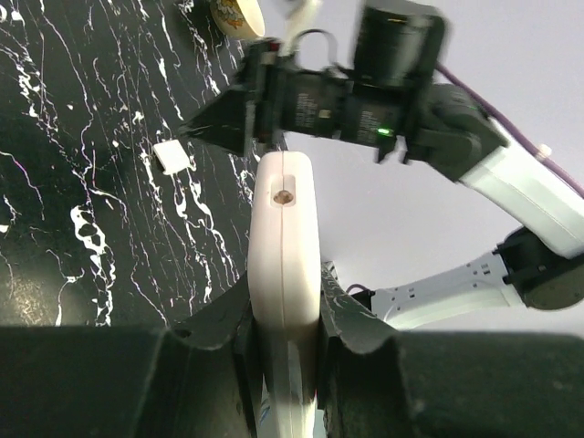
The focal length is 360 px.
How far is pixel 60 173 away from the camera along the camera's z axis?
28.2 cm

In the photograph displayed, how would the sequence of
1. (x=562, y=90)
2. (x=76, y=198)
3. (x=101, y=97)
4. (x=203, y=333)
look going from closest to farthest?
(x=203, y=333) < (x=76, y=198) < (x=101, y=97) < (x=562, y=90)

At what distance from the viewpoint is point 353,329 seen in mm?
78

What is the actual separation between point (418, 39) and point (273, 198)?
0.781 feet

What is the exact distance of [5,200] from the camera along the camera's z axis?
0.788 feet

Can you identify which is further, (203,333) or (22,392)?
(203,333)

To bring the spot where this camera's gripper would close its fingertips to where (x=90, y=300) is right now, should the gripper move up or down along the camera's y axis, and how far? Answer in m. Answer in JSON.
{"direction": "down", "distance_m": 0.043}

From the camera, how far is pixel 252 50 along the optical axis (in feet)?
0.954

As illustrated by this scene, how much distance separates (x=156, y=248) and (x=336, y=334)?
0.322 m

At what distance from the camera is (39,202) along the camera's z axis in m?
0.261

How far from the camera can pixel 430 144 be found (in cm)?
30.3

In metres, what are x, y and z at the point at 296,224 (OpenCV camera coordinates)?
(0.001, 0.000, 0.092)

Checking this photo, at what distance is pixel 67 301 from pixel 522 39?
2.831 ft

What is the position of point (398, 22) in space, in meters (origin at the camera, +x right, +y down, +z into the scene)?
(0.077, -0.146, 0.257)

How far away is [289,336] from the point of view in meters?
0.093

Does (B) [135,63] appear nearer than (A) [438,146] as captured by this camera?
No

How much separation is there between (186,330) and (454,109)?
11.83 inches

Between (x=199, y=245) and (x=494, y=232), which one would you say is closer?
(x=199, y=245)

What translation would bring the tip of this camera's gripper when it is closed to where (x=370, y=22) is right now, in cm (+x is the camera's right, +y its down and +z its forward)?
(6.0, -16.9, 11.4)

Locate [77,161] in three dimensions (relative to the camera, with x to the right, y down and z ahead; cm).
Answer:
(-18.3, -5.1, 29.9)

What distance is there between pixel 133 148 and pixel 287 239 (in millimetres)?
331

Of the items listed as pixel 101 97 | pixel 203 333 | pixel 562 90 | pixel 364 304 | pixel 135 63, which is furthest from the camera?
pixel 562 90

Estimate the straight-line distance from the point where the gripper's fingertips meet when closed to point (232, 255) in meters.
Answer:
0.350

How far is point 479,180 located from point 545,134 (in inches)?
20.14

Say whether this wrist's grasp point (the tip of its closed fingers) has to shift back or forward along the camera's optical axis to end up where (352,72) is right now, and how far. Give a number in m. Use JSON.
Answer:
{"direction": "forward", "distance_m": 0.145}

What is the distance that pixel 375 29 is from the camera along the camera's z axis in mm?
264

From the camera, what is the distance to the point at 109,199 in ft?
1.049
